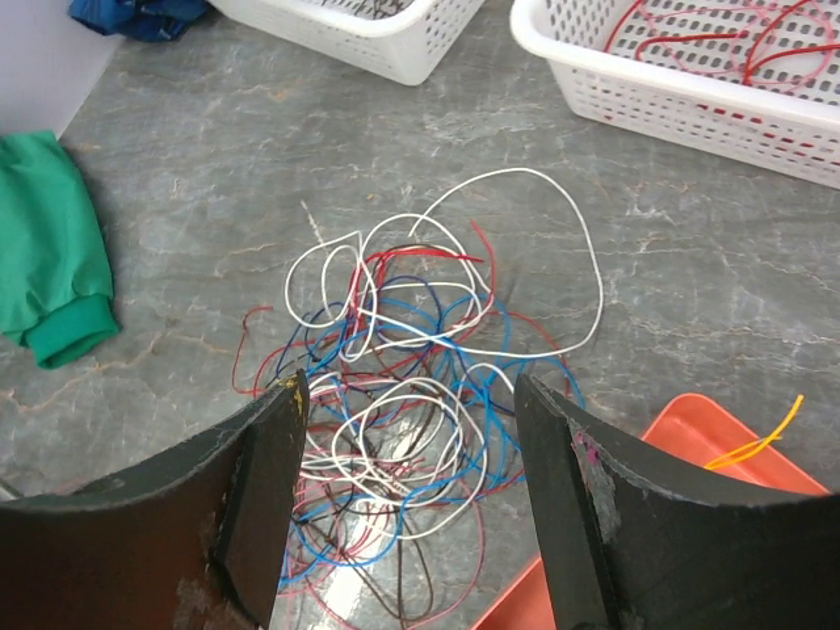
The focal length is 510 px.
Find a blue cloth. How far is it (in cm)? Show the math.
Pixel: (147, 20)
Edge pixels: (79, 21), (193, 21)
Span in the image = 193 - 79 = 114 px
Physical span: about 13.0 cm
Distance = focal length * physical span / span in the image = 510 * 13.0 / 114 = 58.2 cm
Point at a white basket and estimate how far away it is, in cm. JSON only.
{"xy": [763, 127], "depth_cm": 30.7}
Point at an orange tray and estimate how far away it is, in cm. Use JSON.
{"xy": [692, 429], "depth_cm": 32.1}
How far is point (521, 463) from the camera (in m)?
0.345
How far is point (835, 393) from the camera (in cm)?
31.3
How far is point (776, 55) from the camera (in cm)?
38.0
